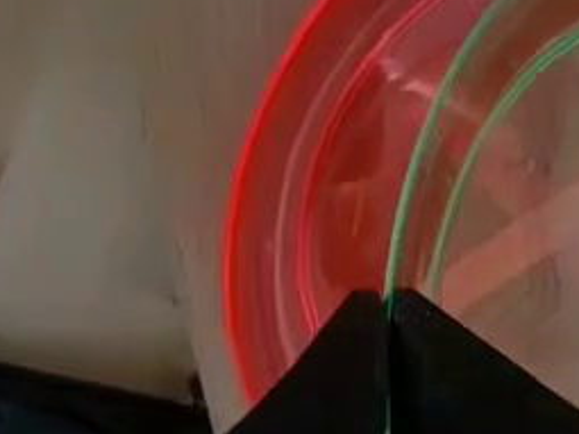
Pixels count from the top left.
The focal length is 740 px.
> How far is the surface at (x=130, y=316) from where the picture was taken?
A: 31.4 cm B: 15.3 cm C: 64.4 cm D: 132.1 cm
A
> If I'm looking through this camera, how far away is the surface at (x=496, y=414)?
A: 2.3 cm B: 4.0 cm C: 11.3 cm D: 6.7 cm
D
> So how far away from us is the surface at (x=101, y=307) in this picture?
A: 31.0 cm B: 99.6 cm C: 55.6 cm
A
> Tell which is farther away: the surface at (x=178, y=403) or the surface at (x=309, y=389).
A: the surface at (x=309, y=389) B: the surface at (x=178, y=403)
B
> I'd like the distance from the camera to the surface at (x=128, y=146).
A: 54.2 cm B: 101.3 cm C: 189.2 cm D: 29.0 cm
D
